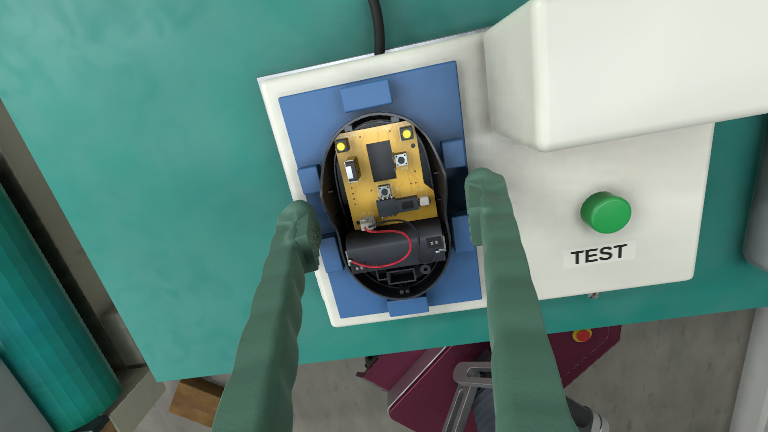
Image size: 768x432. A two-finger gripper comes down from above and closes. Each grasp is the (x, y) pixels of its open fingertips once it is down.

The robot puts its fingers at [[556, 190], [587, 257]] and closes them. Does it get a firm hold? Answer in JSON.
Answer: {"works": false, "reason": "slips"}

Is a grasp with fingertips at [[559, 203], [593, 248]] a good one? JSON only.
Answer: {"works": false, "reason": "slips"}

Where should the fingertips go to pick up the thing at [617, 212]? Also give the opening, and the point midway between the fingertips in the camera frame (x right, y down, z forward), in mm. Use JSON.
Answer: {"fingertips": [[576, 241], [629, 175]], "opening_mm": 43, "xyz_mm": [118, -3, 181]}

